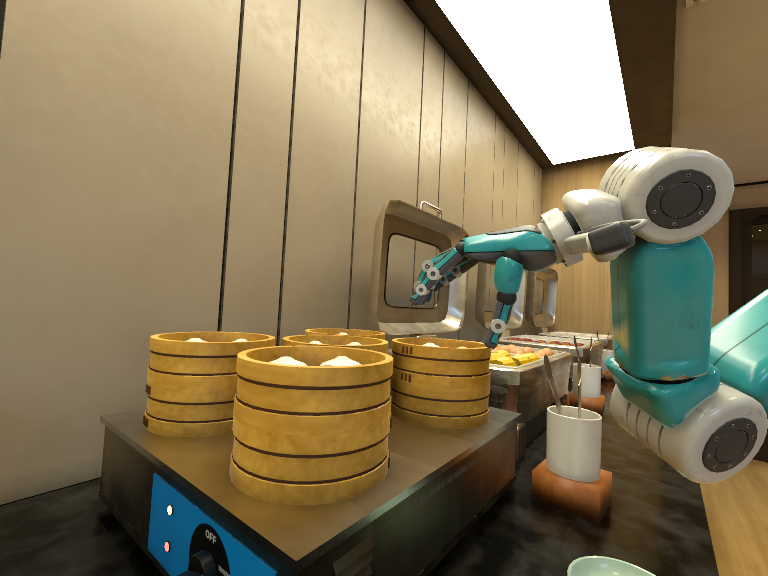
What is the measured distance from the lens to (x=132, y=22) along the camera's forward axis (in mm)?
612

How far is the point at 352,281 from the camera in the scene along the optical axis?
1.048 m

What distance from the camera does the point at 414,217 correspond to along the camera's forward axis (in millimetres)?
1107

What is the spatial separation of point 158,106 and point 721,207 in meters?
0.792

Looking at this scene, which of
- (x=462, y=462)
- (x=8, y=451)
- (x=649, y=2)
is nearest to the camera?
(x=462, y=462)

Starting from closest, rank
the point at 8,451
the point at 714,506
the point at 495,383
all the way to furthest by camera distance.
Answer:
the point at 8,451 → the point at 495,383 → the point at 714,506

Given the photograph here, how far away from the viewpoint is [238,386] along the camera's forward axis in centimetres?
35.2

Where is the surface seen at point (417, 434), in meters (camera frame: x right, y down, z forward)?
(0.046, 0.200, 0.491)

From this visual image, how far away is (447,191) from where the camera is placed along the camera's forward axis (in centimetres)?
149.9

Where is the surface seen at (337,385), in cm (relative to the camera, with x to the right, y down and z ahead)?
(-4.1, 8.6, 31.6)

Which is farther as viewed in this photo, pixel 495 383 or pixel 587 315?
pixel 587 315

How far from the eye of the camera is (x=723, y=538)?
1.838 m

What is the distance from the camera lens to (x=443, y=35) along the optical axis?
1.395m

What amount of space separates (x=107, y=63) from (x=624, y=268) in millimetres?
785

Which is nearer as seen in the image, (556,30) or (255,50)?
(255,50)

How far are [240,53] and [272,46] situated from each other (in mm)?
95

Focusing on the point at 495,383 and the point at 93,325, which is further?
the point at 495,383

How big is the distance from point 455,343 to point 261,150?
596mm

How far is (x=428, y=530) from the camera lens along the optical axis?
0.384 metres

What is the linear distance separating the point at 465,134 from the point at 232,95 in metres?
1.149

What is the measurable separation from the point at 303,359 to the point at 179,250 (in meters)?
0.388

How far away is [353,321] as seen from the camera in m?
1.052

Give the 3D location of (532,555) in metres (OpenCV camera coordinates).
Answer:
(0.183, 0.330, 0.445)
